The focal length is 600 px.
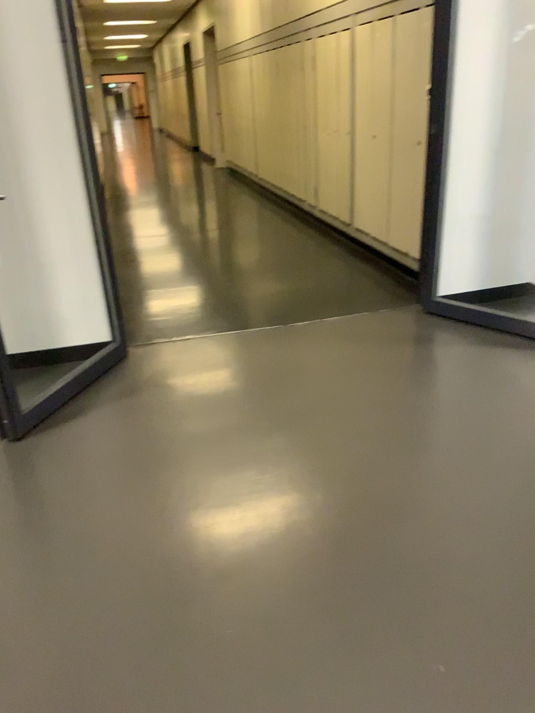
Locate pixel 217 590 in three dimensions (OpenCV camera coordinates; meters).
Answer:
(-0.15, 0.73, 1.79)

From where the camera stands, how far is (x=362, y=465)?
2.35 m

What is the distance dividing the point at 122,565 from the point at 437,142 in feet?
9.59

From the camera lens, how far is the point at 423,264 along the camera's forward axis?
12.6 feet

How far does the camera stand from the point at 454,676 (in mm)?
1490

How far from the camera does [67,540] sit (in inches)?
79.4

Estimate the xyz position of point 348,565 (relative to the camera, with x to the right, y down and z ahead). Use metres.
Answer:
(0.26, 0.68, 1.86)

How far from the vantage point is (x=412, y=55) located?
3914 mm

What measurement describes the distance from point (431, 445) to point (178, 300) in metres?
2.35

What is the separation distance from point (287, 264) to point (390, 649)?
11.9 feet

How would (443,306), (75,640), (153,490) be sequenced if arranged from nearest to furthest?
1. (75,640)
2. (153,490)
3. (443,306)

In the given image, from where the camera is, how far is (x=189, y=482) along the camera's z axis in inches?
90.7

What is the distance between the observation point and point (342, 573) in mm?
1826

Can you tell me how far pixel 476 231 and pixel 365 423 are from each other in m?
1.80

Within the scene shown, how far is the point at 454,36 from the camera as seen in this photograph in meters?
3.28

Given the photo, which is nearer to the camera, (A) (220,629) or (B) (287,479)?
(A) (220,629)

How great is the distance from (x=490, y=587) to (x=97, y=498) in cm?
138

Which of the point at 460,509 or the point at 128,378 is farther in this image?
the point at 128,378

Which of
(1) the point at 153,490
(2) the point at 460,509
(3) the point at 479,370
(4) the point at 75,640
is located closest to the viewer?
(4) the point at 75,640

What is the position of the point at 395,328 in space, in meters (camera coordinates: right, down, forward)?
(0.79, -0.12, 3.62)

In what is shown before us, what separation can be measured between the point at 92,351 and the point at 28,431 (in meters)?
0.85

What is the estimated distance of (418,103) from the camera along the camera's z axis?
3955 mm

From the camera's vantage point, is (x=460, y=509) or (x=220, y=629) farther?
(x=460, y=509)
